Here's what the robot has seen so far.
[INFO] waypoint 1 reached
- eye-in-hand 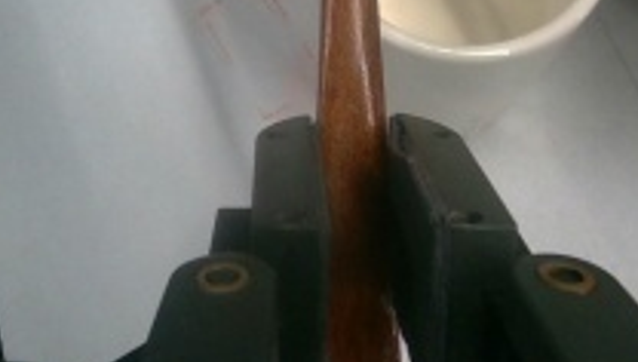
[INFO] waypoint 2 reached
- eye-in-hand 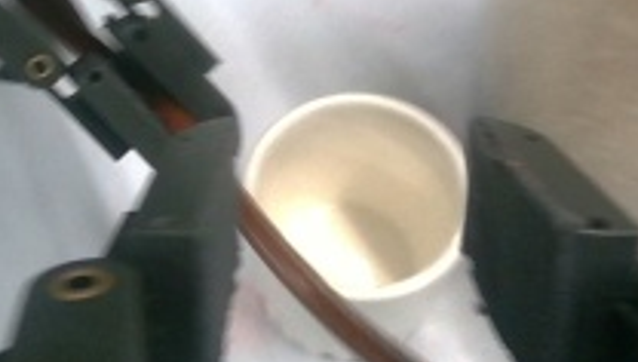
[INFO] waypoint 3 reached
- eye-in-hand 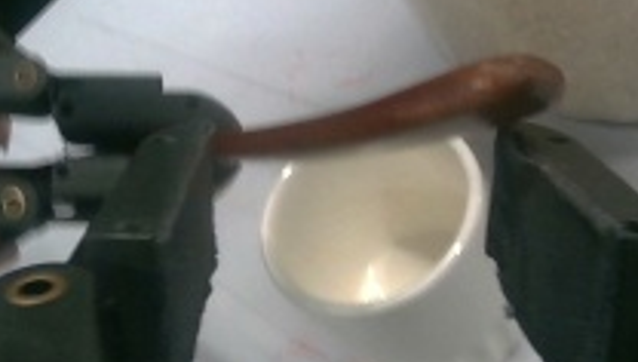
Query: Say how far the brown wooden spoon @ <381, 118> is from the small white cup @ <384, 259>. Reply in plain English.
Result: approx 156 mm
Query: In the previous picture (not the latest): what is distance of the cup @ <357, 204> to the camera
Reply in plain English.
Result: Its depth is about 242 mm.
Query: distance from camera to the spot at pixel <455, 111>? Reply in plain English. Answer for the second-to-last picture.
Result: 280 mm or so.
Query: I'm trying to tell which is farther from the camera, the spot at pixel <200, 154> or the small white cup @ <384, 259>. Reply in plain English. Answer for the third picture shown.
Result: I'd go with the small white cup @ <384, 259>.
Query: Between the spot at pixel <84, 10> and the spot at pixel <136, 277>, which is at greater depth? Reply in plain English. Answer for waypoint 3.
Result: That would be the spot at pixel <84, 10>.
